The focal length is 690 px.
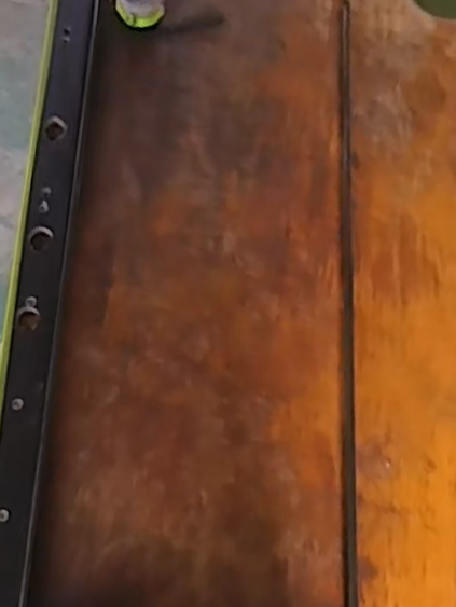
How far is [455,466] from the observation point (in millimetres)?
728

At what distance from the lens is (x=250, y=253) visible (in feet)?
2.709

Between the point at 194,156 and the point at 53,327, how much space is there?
278 millimetres

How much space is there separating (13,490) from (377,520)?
37.7 cm

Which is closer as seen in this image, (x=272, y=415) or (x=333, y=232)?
(x=272, y=415)

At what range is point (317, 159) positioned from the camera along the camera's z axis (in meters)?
0.897

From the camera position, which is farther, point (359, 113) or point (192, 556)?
point (359, 113)

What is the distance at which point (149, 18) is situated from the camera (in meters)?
0.948

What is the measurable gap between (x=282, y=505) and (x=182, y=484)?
0.351 feet

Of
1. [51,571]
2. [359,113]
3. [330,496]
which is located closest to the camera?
[51,571]

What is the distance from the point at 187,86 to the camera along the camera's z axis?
3.044ft

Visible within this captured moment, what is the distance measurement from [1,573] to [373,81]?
2.436 ft

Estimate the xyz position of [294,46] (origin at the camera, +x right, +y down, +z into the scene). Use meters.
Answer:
(0.081, -0.313, 0.968)

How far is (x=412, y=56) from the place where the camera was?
3.218 ft

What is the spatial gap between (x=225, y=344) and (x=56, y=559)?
0.964ft

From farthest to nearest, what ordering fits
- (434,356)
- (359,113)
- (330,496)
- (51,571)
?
(359,113) > (434,356) > (330,496) > (51,571)

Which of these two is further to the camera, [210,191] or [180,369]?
[210,191]

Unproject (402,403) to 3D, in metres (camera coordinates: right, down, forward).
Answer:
(0.189, 0.112, 0.755)

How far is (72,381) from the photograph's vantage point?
73.0 cm

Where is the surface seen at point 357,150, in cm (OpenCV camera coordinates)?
(15.4, -17.6, 90.4)

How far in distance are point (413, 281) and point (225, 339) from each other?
22.9cm

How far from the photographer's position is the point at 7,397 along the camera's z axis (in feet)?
2.308

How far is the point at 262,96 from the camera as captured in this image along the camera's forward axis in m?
0.935
